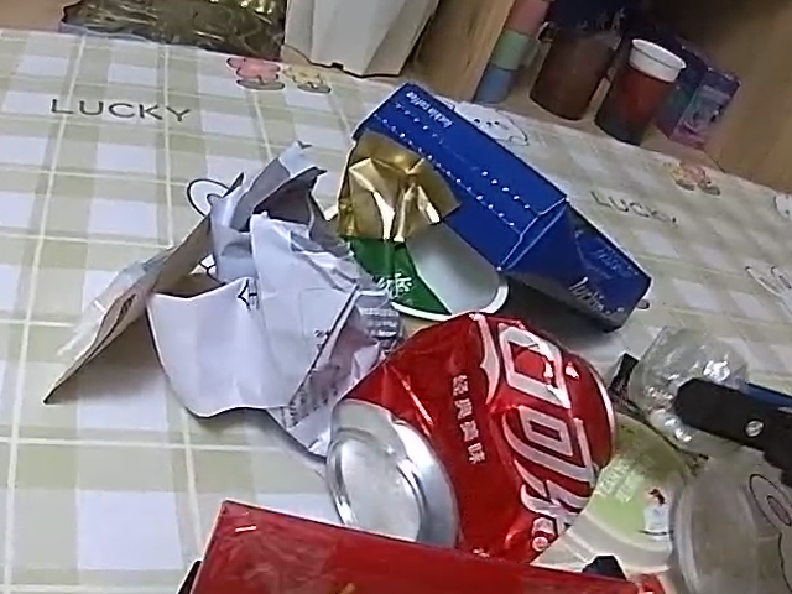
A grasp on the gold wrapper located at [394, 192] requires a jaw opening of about 5.2 cm.
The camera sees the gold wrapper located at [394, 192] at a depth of 32.7 cm.
